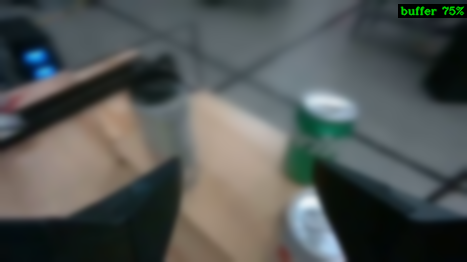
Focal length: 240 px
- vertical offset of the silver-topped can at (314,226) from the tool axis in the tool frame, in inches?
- You need 2.6 in down.
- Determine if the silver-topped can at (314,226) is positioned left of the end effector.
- no
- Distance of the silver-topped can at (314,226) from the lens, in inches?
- About 6.6 in from the camera.
